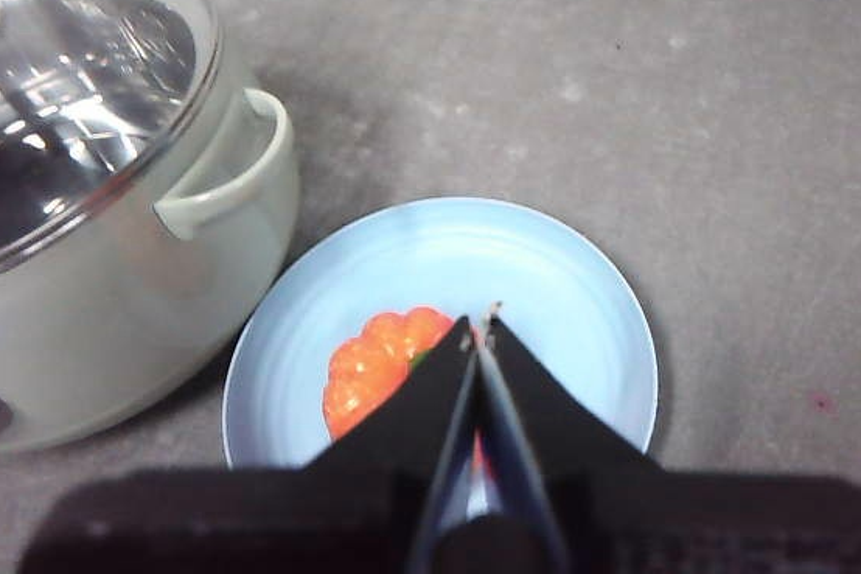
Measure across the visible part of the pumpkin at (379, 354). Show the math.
Actual span ≈ 6.2 cm
Edge pixels: (323, 411), (427, 307)
Apparent span = sqrt((427 - 323)^2 + (411 - 307)^2) = 147 px
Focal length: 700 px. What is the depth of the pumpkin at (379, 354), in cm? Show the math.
Depth = focal length * actual span / apparent span = 700 * 6.2 / 147 = 29.5 cm
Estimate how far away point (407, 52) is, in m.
0.523
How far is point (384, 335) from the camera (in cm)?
30.5
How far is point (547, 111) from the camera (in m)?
0.467
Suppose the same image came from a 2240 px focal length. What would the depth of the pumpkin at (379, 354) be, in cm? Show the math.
Depth = focal length * actual span / apparent span = 2240 * 6.2 / 147 = 94.5 cm
